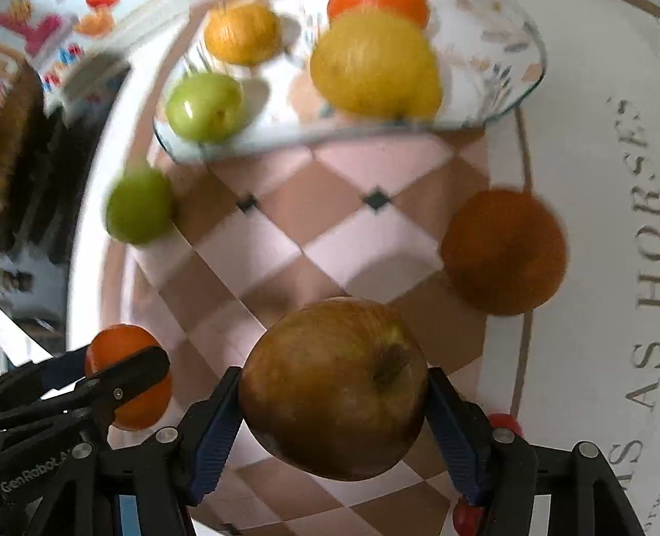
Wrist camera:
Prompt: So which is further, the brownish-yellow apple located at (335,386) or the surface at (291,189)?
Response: the surface at (291,189)

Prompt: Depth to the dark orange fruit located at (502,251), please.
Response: 9.8cm

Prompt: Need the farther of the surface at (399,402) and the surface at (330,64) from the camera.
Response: the surface at (330,64)

